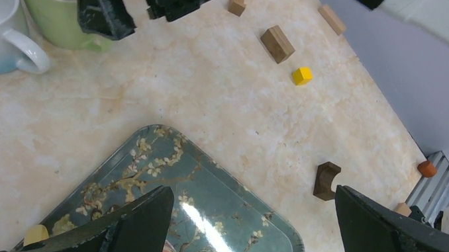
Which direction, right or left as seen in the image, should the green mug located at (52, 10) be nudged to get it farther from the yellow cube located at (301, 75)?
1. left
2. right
1.

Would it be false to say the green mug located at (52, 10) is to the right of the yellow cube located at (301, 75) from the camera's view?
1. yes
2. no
1.

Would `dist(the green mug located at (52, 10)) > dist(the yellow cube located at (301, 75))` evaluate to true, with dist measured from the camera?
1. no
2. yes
1.

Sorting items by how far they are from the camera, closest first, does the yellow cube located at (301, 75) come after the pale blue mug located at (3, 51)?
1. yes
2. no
1.

